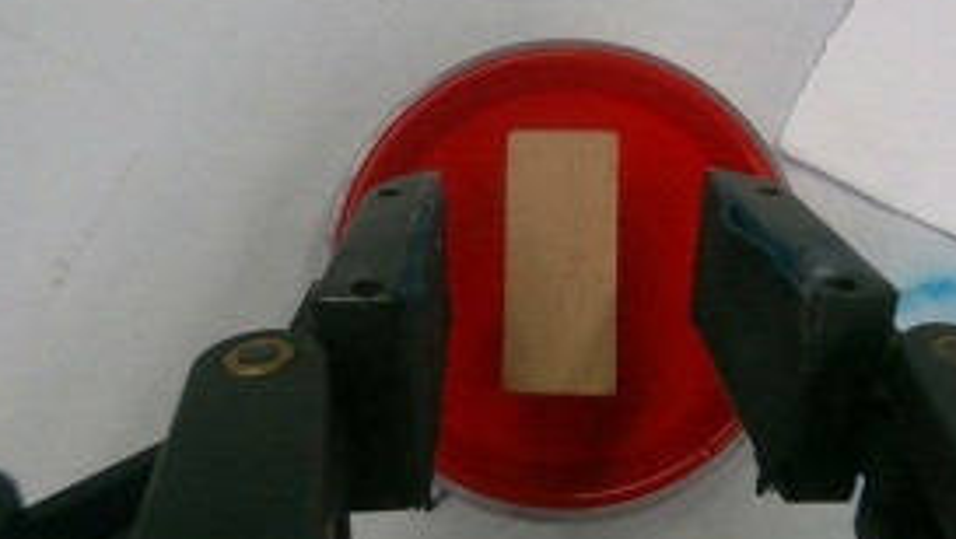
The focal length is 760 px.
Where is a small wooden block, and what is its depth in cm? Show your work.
Position in the image: (565, 260)
Opposite edges: (559, 394), (563, 131)
Size in the image = sqrt((563 - 559)**2 + (394 - 131)**2) = 263 px
True size ~ 3.3 cm
Distance = focal length * true size / size in the image = 760 * 3.3 / 263 = 9.5 cm
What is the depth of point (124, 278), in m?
0.141
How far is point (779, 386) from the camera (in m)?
0.078
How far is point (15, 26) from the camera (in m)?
0.146
